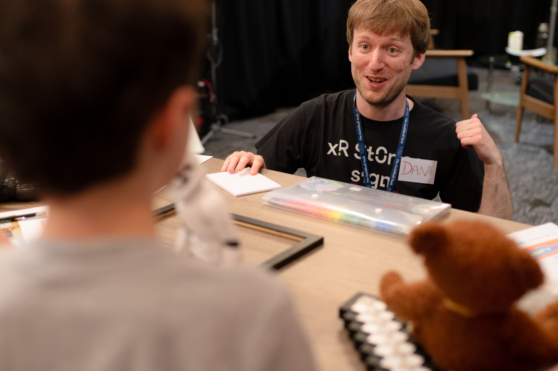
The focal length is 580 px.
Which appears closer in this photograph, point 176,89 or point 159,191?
point 176,89

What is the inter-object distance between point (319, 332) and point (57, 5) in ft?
1.86

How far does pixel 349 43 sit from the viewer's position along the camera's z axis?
1790 mm

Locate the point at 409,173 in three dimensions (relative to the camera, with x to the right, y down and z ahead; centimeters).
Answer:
(37, -3, 165)

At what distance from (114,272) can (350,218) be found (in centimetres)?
78

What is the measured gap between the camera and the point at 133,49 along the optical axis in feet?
1.38

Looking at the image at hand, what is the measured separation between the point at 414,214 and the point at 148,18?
86cm

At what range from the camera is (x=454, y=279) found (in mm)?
659

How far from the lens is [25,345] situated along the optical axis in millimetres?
460

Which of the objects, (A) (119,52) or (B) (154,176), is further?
(B) (154,176)

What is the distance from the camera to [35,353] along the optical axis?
1.51 ft

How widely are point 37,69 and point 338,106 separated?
1432 mm

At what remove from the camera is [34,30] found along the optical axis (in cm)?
41

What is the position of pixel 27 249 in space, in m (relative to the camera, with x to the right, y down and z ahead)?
(-0.21, 0.05, 0.48)

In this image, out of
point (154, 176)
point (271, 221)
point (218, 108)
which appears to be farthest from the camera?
point (218, 108)

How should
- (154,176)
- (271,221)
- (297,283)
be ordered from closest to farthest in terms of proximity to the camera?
(154,176) < (297,283) < (271,221)

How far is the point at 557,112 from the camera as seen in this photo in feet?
12.2

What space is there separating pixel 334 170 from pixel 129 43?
1.36m

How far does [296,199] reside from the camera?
1283mm

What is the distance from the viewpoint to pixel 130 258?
0.46 m

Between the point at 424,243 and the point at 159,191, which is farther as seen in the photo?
the point at 159,191

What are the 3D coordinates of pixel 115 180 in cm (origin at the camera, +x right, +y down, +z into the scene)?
(-13, 0, 47)

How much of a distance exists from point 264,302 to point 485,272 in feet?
0.98
